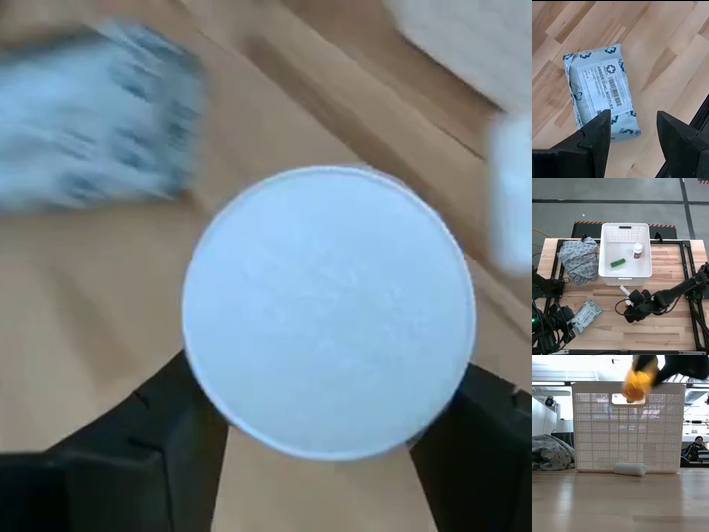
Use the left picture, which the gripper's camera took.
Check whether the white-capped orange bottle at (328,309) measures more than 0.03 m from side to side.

Yes.

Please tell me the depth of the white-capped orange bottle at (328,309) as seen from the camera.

Estimated at 0.074 m.

